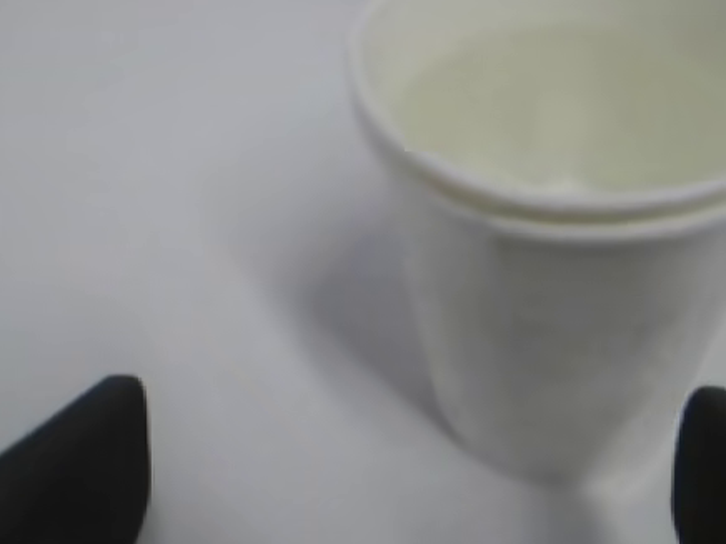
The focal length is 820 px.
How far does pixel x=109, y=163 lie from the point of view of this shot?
21.3 centimetres.
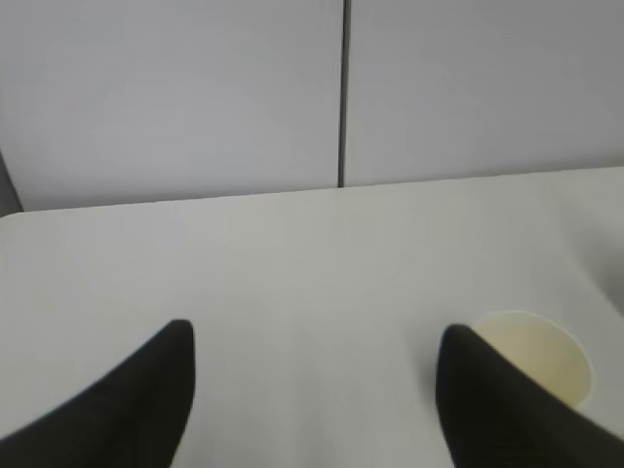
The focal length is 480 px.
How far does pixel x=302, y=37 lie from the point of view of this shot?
49.3 centimetres.
